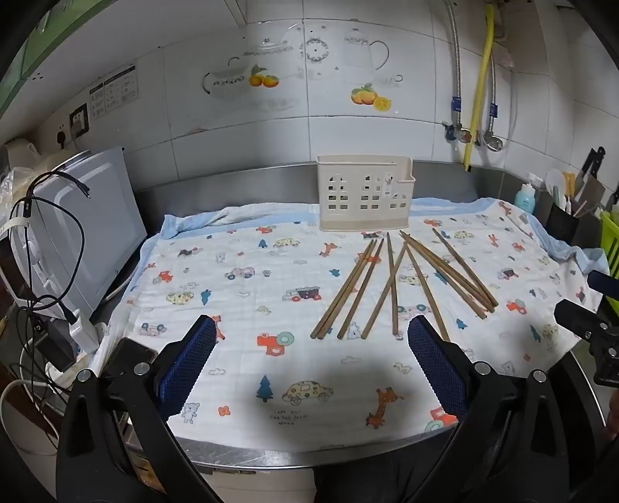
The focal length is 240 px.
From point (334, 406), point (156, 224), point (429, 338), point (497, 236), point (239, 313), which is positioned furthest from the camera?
point (156, 224)

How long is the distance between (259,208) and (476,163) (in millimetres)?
643

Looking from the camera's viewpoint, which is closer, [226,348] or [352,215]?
[226,348]

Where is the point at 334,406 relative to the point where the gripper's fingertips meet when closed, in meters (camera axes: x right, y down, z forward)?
(0.022, 0.121, 0.070)

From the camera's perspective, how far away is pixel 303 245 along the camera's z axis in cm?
44.1

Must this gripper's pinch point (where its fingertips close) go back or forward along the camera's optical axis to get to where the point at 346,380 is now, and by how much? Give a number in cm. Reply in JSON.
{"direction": "forward", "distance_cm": 9.5}

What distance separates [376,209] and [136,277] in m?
0.49

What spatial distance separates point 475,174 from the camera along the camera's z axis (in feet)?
1.85

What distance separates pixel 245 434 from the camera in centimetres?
17.3

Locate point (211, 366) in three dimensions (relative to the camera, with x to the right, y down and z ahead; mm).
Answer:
(-119, 137, 237)

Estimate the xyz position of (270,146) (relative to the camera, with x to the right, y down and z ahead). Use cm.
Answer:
(-9.6, -23.7, 50.3)

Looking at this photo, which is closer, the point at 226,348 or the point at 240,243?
the point at 226,348

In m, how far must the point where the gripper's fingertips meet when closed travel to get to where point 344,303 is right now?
0.20

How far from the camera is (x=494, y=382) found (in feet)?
0.17

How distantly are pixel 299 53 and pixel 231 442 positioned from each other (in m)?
0.65

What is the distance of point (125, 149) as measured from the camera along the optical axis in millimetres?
431

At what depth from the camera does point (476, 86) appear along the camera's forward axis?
1.399 feet

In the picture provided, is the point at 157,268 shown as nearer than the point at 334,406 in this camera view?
No

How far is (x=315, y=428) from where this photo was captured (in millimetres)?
181

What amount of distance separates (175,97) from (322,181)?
402mm

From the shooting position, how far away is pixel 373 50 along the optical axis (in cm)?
39.0

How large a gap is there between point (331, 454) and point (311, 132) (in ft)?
1.86

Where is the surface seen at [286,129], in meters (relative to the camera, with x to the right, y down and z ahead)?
(-0.058, -0.271, 0.487)

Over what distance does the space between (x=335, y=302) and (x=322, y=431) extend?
174 mm

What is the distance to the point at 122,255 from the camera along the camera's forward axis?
0.39 metres

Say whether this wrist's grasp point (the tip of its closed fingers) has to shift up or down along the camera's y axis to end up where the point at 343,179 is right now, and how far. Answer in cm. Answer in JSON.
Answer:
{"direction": "up", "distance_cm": 16.3}

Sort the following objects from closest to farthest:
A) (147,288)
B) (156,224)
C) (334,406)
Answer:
(334,406) < (147,288) < (156,224)
